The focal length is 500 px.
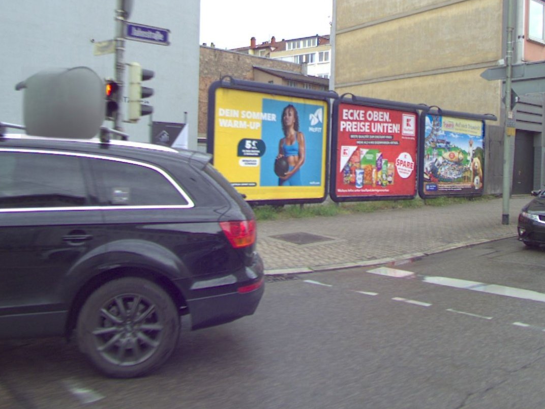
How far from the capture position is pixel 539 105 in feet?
67.6

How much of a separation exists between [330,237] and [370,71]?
16.8 meters

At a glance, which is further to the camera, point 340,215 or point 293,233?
point 340,215

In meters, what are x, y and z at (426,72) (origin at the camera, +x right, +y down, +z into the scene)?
(6.91, -5.66, 22.27)

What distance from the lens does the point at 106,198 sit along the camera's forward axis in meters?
3.58

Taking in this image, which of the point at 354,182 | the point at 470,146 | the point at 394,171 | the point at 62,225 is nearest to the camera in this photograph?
the point at 62,225

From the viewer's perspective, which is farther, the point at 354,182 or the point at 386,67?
the point at 386,67

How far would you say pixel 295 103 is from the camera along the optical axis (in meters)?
12.8

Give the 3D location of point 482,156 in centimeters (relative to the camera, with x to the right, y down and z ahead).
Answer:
(760, -166, 1821)

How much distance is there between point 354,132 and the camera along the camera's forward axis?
1421cm

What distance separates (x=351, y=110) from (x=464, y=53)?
9.57 meters

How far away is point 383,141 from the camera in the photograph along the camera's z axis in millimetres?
14917

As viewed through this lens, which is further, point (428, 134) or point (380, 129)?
point (428, 134)

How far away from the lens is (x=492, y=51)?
64.9 feet

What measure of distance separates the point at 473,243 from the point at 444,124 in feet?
24.8

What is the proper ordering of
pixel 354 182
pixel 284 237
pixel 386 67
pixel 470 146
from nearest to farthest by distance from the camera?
pixel 284 237, pixel 354 182, pixel 470 146, pixel 386 67

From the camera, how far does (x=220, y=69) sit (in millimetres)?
52468

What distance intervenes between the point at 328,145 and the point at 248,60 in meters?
43.5

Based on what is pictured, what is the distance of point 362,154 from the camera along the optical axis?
14456 millimetres

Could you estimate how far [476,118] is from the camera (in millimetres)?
17858

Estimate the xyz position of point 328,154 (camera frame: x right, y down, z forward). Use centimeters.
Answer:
(153, -129, 1362)

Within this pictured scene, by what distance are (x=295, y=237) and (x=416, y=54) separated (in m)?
15.8

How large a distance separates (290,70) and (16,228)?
2266 inches
